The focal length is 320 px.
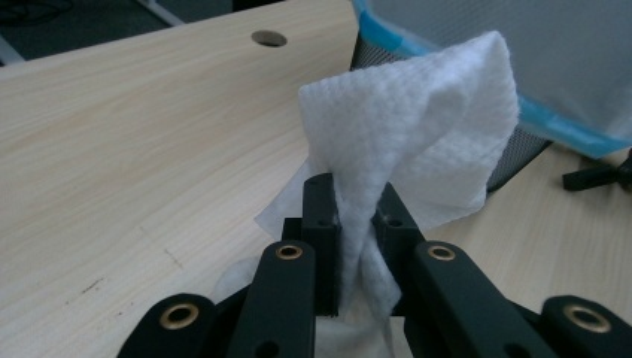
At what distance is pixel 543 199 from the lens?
0.330m

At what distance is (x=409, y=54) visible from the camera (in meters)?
0.187

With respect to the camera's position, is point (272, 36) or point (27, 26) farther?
point (27, 26)

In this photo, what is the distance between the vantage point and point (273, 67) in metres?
0.397

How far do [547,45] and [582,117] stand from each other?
0.139 ft

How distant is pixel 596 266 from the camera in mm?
282

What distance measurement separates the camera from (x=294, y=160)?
0.295 meters

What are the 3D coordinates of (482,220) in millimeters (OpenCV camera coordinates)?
(153, 38, 294)

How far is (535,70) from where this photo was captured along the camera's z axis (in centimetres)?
16.5

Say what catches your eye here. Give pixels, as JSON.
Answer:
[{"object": "white tissue", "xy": [418, 126]}]

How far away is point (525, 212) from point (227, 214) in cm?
27.9

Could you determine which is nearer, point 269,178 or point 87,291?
point 87,291

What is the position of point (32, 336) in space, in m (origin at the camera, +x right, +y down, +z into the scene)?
(-0.150, 0.084, 0.170)

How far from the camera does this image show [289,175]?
11.10 inches

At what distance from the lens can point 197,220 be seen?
0.235 meters

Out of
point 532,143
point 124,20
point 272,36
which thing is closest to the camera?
point 532,143

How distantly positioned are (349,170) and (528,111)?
5.44 inches

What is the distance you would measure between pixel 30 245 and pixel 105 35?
1760 millimetres
